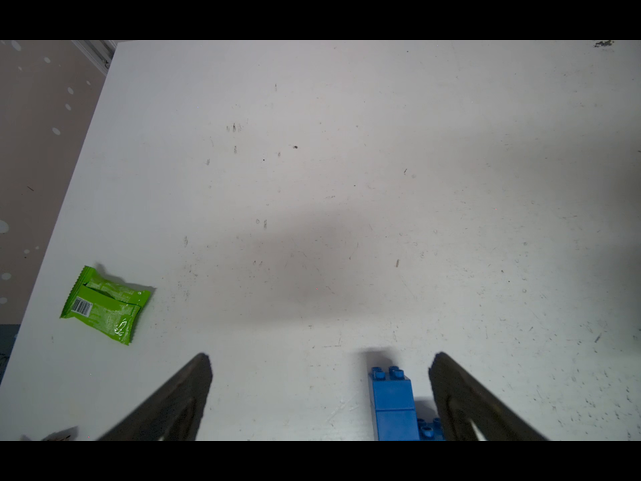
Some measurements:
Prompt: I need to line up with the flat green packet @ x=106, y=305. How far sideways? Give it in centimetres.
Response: 22.6 cm to the left

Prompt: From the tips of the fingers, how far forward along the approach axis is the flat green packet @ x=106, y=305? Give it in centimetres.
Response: 12.0 cm

